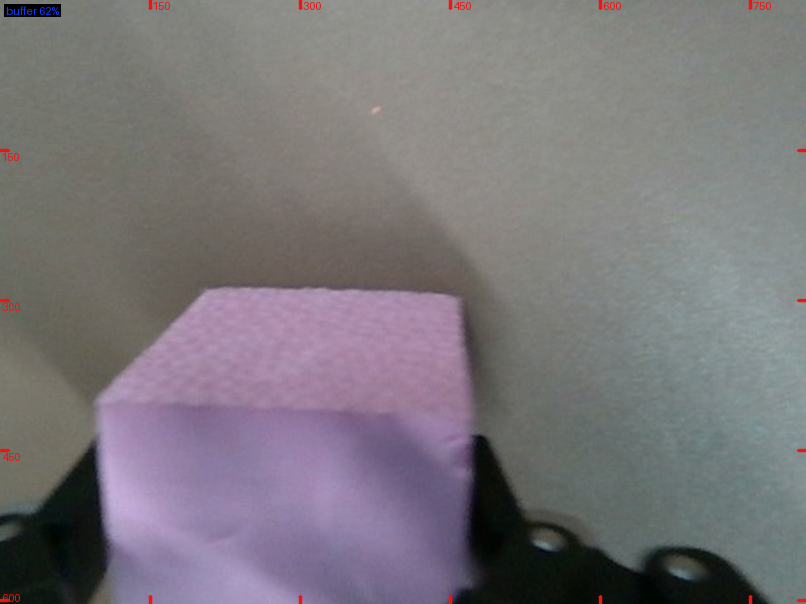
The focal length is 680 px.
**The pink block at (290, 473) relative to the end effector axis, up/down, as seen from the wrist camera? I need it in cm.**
The pink block at (290, 473) is 2.9 centimeters up.

